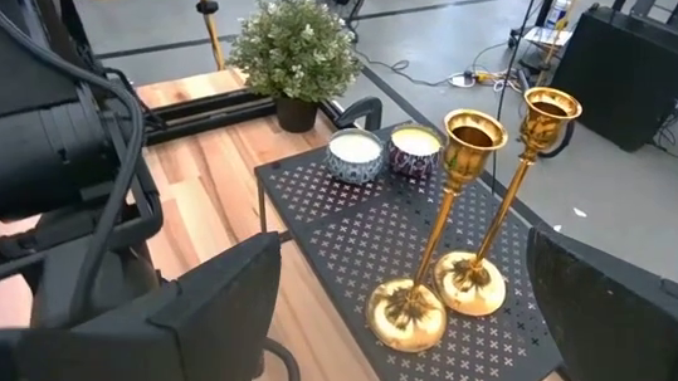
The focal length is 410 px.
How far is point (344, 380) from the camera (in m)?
0.427
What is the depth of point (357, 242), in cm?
39.1
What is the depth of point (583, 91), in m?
2.266
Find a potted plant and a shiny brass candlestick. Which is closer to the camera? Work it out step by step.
Potted plant: pixel (292, 45), depth ~ 58.2 cm
Shiny brass candlestick: pixel (406, 317), depth ~ 32.4 cm
Compare the depths: 32.4 < 58.2
Answer: shiny brass candlestick
